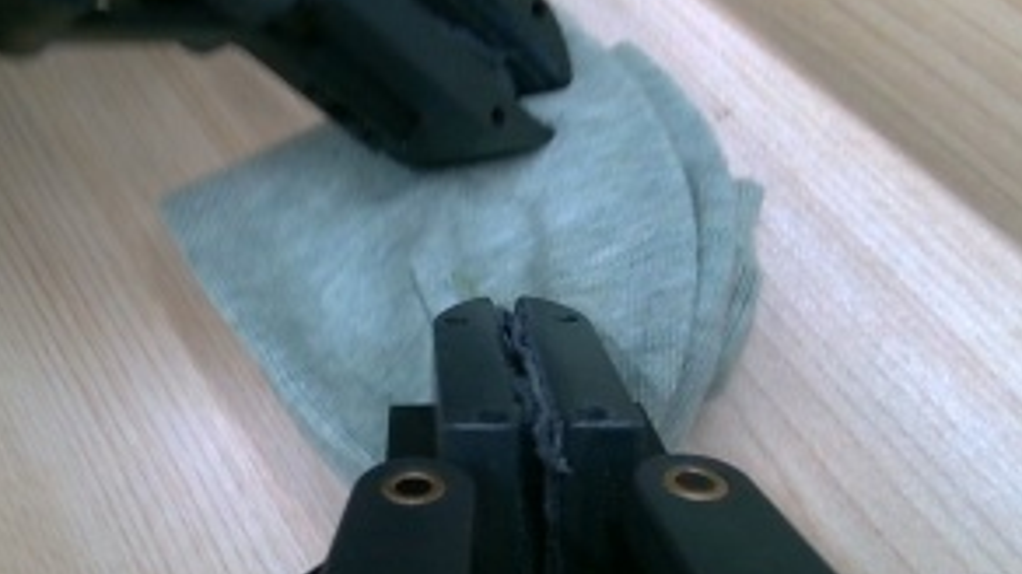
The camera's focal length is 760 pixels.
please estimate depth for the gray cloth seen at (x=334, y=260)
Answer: about 11.4 centimeters
